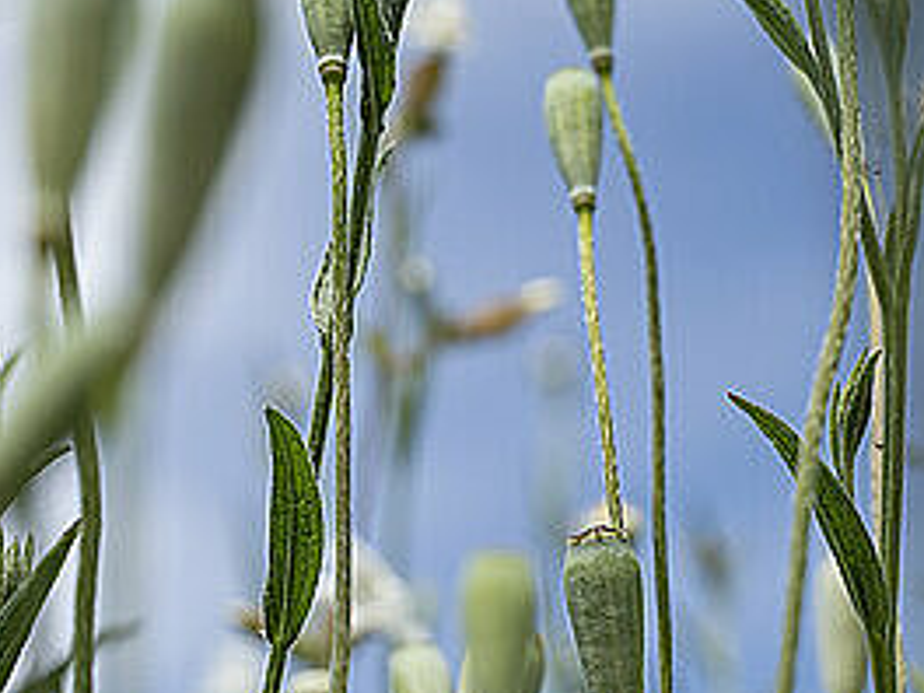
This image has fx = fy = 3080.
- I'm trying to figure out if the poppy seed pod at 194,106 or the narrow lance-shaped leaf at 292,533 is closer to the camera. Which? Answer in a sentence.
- Of the narrow lance-shaped leaf at 292,533 and the poppy seed pod at 194,106, the one nearer the lens is the poppy seed pod.
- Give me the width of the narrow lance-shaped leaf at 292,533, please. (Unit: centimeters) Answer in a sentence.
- Width-wise, the narrow lance-shaped leaf at 292,533 comes in at 0.4 cm.
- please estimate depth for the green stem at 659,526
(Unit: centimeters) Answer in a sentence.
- The green stem at 659,526 lies at roughly 28.4 cm from the camera.
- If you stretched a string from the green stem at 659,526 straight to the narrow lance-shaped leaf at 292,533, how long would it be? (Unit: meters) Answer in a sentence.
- The 3D distance between the green stem at 659,526 and the narrow lance-shaped leaf at 292,533 comes to 0.035 m.
